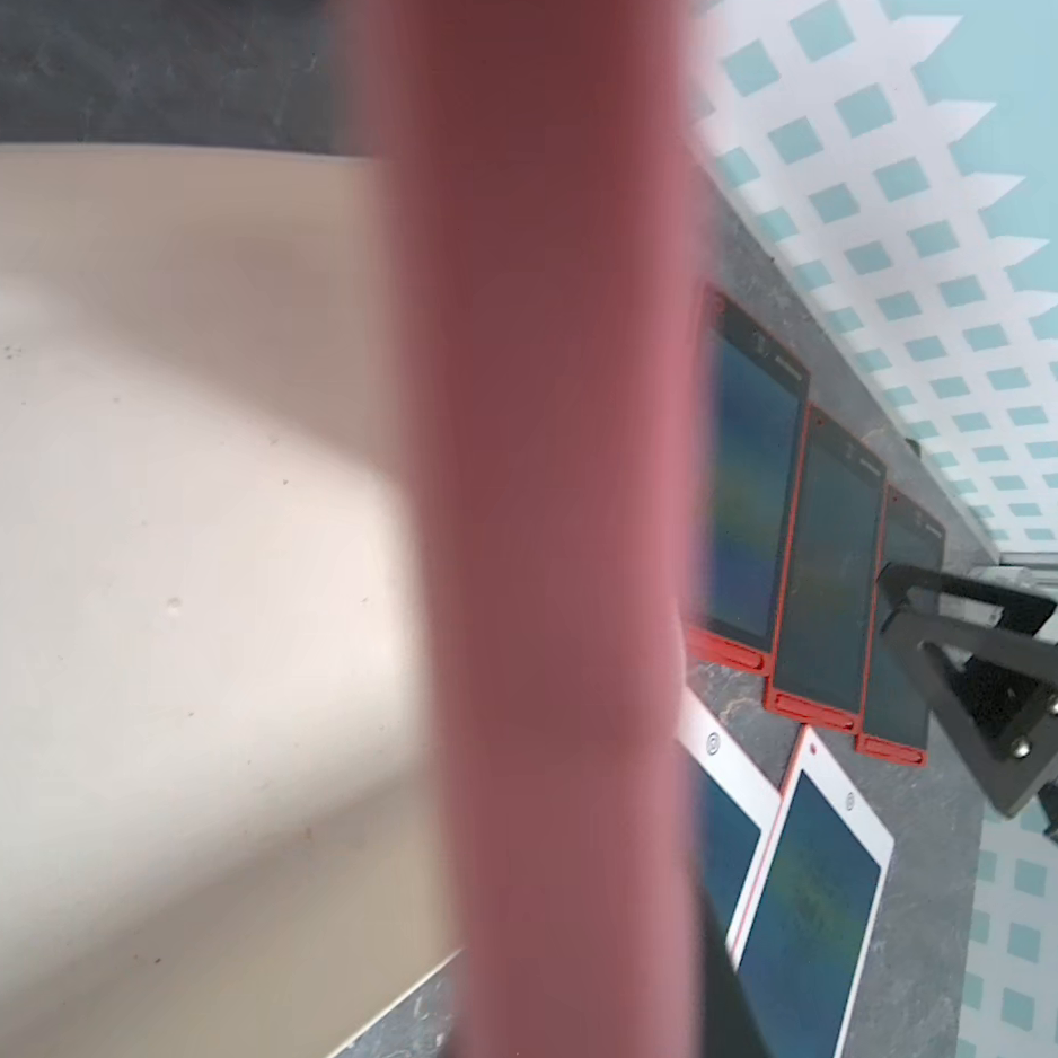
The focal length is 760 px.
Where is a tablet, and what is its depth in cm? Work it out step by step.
Pixel: (818, 672)
Endpoints: (809, 722), (853, 437)
Span in the image = √((853 - 809)² + (722 - 437)²) = 288 px
True span ≈ 23.5 cm
Distance from the camera = focal length · true span / span in the image = 760 · 23.5 / 288 = 62.0 cm
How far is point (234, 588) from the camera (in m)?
0.28
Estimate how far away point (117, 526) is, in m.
0.25
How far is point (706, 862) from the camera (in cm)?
47.1
